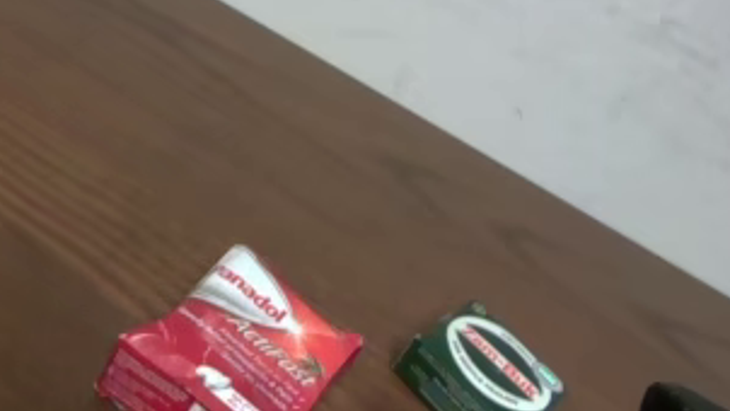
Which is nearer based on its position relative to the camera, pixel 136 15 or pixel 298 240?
pixel 298 240

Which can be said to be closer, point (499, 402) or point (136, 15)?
point (499, 402)

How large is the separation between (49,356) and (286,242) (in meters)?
0.159

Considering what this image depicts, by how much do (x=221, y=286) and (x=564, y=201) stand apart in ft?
1.296

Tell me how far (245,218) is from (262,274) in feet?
0.315

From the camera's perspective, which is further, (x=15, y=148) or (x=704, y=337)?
(x=704, y=337)

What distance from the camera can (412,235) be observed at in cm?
49.7

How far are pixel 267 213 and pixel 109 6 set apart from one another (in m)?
0.218

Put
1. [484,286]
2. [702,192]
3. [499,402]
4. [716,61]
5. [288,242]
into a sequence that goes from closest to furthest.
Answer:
[499,402]
[288,242]
[484,286]
[716,61]
[702,192]

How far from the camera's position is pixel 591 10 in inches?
22.76

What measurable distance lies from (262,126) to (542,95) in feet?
0.741

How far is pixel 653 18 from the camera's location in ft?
1.877

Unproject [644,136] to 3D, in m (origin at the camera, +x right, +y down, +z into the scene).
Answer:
(0.200, -0.052, 0.610)

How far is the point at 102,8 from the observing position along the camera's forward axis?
1.740 ft

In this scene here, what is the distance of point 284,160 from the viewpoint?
1.608 ft

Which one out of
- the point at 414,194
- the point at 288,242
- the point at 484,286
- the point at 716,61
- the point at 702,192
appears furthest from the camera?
the point at 702,192

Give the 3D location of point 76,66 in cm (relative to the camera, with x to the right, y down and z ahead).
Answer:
(-17.7, -8.5, 45.7)

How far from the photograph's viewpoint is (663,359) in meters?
0.530

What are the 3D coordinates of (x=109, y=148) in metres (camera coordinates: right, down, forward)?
(-0.139, -0.031, 0.413)

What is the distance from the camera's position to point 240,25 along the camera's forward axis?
615 millimetres

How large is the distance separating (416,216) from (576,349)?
4.76 inches

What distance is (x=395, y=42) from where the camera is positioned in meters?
0.619

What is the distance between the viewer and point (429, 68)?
62.3 centimetres
